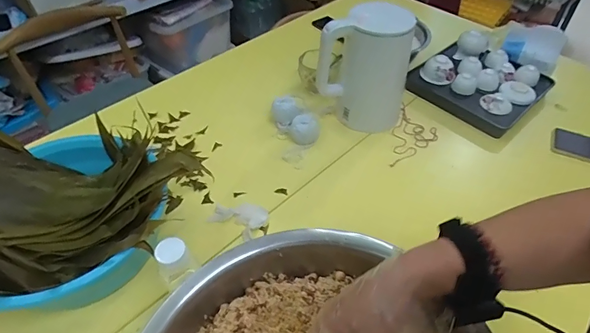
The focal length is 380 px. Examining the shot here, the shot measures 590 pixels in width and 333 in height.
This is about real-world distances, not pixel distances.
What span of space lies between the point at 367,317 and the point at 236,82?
749 millimetres

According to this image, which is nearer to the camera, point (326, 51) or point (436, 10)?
point (326, 51)

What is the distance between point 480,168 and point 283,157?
41.1cm

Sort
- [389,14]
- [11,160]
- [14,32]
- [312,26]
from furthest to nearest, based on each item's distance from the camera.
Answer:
[14,32] → [312,26] → [389,14] → [11,160]

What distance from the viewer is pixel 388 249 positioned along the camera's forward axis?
51.8cm

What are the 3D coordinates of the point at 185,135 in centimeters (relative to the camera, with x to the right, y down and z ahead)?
(-23.6, -6.6, 84.8)

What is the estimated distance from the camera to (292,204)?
0.719 metres

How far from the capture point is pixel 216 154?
80.5cm

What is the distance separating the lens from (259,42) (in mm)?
999

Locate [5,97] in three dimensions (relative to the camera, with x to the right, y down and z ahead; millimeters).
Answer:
(-1053, -252, 1462)

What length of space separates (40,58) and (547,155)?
1.757 meters

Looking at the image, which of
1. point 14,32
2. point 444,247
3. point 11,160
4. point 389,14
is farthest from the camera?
point 14,32

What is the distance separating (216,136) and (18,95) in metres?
1.124

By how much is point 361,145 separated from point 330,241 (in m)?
0.313

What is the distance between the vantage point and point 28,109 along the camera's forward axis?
153.8 centimetres

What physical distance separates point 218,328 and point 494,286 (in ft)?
1.007

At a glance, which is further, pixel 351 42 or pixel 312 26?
pixel 312 26

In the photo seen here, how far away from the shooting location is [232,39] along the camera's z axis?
1895 millimetres

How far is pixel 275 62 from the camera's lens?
3.294ft

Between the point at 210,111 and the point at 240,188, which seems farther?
the point at 210,111

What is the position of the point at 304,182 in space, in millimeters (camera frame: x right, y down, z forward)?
(19, 30, 732)

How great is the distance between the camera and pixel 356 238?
0.524 metres

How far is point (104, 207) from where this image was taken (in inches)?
22.99
